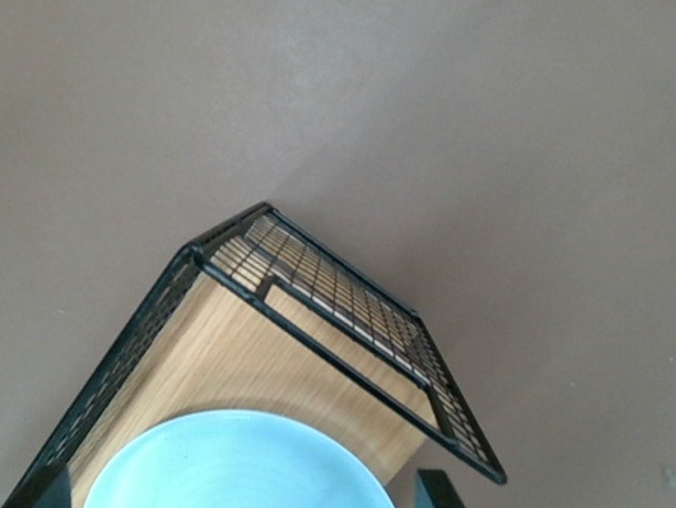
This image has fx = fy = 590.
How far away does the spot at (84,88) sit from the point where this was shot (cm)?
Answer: 44.5 cm
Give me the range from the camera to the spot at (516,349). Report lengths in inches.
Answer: 19.1 in
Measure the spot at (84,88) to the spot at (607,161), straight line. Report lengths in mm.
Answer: 404 mm
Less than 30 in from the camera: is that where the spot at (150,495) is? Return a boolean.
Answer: true
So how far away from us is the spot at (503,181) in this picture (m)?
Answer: 0.462 m
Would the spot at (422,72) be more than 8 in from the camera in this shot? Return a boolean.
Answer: true
